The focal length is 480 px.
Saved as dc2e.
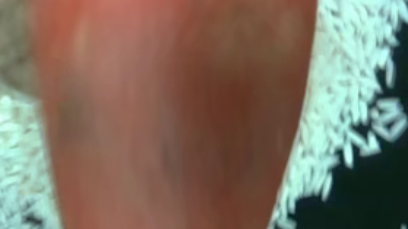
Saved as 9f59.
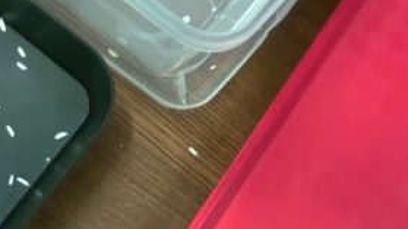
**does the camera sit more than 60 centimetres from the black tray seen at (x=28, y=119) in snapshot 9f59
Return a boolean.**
false

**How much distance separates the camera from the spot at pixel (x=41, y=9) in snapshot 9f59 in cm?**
21

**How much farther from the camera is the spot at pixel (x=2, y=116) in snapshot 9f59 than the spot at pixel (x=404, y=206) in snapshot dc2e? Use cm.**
10

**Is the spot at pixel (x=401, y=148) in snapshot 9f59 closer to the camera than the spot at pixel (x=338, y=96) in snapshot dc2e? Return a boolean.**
false

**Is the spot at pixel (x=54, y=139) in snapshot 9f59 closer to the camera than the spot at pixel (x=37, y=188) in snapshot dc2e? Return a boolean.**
false

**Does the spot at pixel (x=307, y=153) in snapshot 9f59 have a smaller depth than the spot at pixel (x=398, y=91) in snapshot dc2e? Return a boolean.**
false

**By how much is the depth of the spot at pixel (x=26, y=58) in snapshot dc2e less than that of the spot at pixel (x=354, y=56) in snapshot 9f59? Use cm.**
18

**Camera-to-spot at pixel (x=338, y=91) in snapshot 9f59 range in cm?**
28

